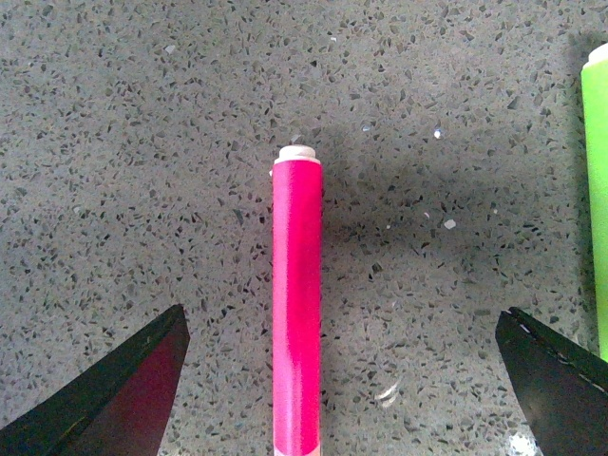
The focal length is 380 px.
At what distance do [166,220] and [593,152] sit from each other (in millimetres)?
138

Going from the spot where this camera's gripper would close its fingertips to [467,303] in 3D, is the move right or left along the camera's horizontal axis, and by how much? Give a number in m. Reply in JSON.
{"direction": "right", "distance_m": 0.045}

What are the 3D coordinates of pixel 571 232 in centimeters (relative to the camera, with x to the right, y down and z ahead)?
(8.4, 0.0, 11.8)

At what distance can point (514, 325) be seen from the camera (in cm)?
9.2

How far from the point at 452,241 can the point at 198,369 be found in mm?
97

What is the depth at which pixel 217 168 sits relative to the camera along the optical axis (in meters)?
0.132

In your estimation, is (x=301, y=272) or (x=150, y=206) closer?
(x=301, y=272)

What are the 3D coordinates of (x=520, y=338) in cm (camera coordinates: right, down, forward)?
(5.1, 2.5, 8.8)

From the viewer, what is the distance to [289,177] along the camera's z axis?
11.5 centimetres

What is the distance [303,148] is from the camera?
11.8 cm

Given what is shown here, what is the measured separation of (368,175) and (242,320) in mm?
65

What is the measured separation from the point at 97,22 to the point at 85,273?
0.093 meters

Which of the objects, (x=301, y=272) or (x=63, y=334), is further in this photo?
(x=63, y=334)

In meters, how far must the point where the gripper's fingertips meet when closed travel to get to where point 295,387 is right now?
0.030

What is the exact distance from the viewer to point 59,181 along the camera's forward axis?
0.139 m

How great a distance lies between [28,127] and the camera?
0.141 m

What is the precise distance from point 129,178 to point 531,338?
13.3 centimetres

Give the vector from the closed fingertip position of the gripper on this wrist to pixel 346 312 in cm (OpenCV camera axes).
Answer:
(0.6, 0.4, 2.5)

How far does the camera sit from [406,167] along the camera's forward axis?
125mm

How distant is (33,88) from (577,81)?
190 millimetres

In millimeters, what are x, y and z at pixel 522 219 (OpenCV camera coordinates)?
(70, -4, 120)

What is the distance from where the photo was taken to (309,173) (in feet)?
0.380

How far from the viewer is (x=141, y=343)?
0.082 m

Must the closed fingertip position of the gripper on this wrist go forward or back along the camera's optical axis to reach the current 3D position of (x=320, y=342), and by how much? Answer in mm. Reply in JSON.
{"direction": "forward", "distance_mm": 26}
